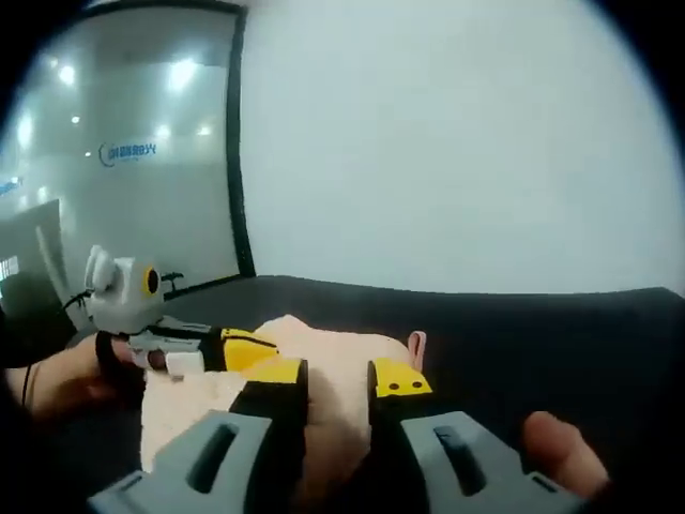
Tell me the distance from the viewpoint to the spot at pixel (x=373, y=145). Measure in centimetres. 41.3 centimetres.
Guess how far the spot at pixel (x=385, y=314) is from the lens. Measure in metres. 0.323 metres.
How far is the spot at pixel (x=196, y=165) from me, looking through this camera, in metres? 0.715 metres.
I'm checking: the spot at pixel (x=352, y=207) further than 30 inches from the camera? No.
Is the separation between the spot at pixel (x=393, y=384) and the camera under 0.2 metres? Yes.
